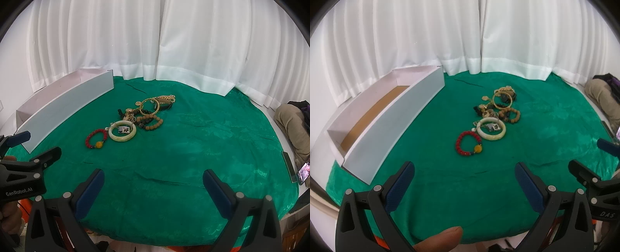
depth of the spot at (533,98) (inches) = 16.5
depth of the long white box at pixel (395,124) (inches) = 11.1
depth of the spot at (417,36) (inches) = 18.4
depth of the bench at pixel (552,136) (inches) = 11.1
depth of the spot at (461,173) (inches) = 9.0
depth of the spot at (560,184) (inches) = 7.1
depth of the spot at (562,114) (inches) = 13.7
